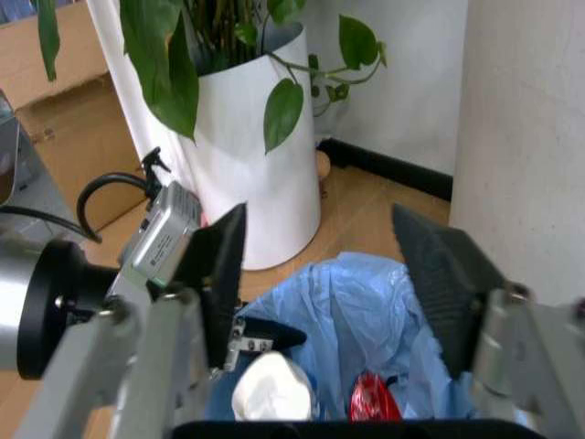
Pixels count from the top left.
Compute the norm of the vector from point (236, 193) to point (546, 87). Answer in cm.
58.4 cm.

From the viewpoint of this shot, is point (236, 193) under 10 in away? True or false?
False.

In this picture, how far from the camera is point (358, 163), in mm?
1023 mm.

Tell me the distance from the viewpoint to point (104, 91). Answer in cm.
101.7 cm.

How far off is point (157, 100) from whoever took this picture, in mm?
500 mm.

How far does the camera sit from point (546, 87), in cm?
19.9 cm.

